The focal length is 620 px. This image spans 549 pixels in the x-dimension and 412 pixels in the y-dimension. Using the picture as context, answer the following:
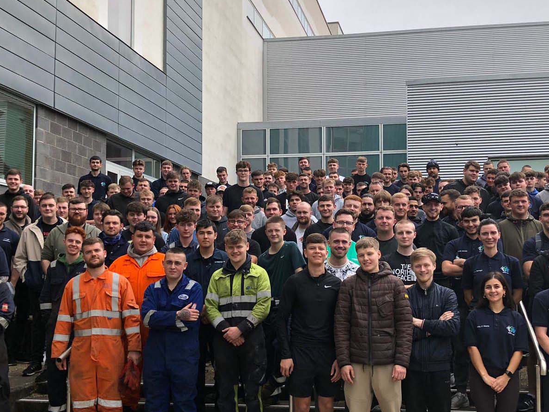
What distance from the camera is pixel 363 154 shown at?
77.3 feet

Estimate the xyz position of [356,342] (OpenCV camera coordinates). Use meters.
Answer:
(0.71, 1.18, 5.31)

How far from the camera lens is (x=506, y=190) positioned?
28.6ft

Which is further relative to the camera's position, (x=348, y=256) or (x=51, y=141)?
(x=51, y=141)

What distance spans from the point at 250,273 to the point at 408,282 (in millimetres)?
1638

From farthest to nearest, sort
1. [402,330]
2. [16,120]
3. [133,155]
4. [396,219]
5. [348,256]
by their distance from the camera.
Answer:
[133,155], [16,120], [396,219], [348,256], [402,330]

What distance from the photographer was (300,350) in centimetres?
545

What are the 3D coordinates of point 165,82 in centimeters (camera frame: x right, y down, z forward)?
(-317, -359, 1845)

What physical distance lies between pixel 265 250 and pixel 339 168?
16.8 meters

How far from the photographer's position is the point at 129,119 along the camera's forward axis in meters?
16.4

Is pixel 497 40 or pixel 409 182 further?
pixel 497 40

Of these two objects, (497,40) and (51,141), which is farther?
(497,40)

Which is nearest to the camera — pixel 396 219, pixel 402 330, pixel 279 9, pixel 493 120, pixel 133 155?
pixel 402 330

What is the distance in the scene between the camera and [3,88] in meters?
12.0

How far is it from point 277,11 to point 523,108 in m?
15.7

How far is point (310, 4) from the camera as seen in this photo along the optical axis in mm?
43497

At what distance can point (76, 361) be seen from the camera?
5817mm

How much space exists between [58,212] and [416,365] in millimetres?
5104

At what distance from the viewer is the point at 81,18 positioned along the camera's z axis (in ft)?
46.8

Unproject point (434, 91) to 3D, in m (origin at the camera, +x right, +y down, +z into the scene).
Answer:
(5.52, -3.94, 21.31)

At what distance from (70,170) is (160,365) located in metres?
9.32

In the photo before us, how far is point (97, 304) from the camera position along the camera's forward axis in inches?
232

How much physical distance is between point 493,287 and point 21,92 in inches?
403
